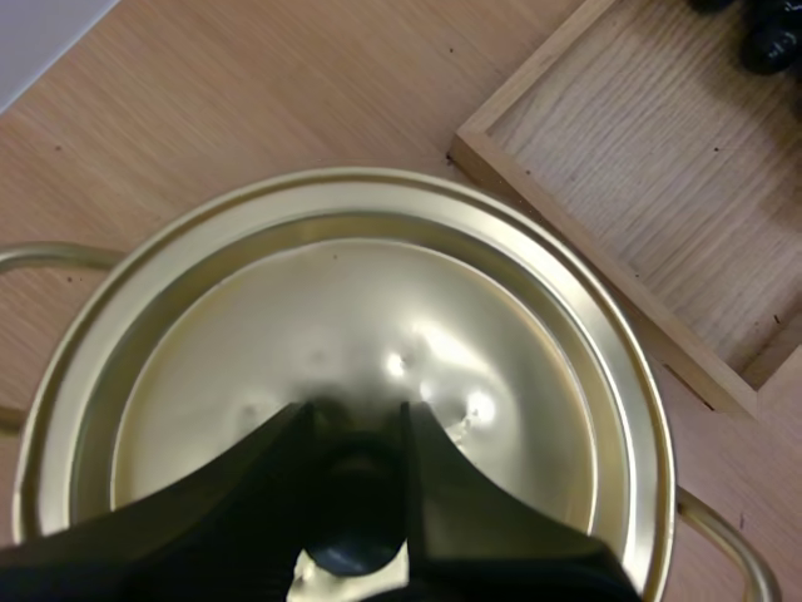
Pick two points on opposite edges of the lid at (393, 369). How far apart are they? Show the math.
Physical size ≈ 16.1 cm
Endpoints: (63, 341), (657, 393)
Apparent size = √((657 − 63)² + (393 − 341)²) = 596 px
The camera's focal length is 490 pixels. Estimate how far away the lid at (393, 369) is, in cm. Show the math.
Distance = focal length × physical size / apparent size = 490 × 16.1 / 596 = 13.2 cm
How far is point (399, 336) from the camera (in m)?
0.142
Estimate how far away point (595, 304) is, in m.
0.136
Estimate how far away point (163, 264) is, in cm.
13.1
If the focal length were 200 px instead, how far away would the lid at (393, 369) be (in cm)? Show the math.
Distance = focal length × physical size / apparent size = 200 × 16.1 / 596 = 5.4 cm
